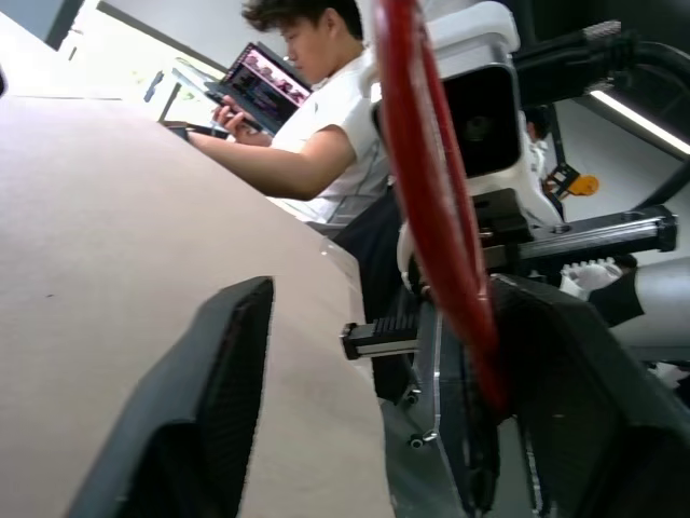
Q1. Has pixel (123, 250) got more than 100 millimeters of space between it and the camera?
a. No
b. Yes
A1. b

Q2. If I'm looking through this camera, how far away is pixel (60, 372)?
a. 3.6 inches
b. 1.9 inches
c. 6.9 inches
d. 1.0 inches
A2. c

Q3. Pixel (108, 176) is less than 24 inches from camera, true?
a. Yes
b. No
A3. a

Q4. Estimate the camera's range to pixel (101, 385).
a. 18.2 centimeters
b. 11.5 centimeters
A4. a

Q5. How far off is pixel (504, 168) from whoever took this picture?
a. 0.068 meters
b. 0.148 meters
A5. b

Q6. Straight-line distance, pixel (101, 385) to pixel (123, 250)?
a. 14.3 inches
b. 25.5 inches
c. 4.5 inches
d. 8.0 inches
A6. c

